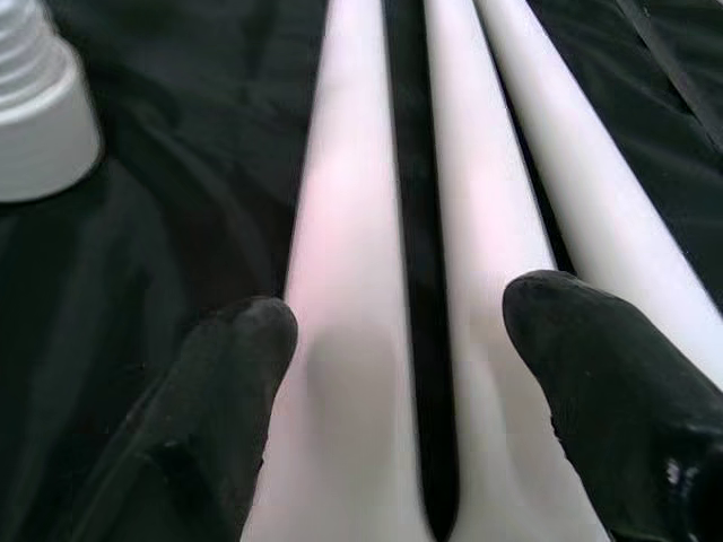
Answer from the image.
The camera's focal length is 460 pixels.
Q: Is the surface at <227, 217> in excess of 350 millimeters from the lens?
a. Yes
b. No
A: b.
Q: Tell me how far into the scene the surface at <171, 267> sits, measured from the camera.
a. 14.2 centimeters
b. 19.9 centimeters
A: a.
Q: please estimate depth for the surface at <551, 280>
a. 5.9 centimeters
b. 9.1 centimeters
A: b.
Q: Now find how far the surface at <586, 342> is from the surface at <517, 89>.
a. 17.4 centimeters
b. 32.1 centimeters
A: a.
